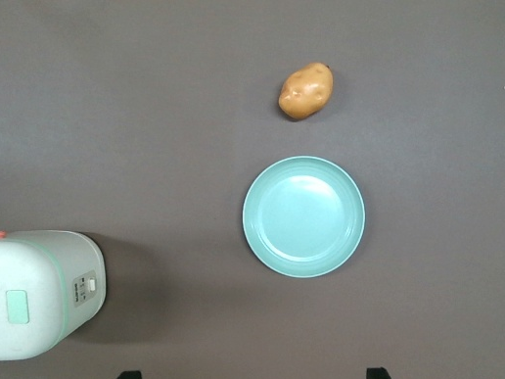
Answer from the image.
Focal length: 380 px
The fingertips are 48.9 cm off the tabletop.
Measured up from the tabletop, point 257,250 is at 2.2 cm.
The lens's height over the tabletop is 63.6 cm.
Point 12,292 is 18.2 cm above the tabletop.
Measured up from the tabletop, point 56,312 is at 16.2 cm.
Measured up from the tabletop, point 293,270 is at 1.7 cm.
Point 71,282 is 12.6 cm above the tabletop.
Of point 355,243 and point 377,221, point 355,243 is higher.
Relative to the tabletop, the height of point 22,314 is 18.2 cm.
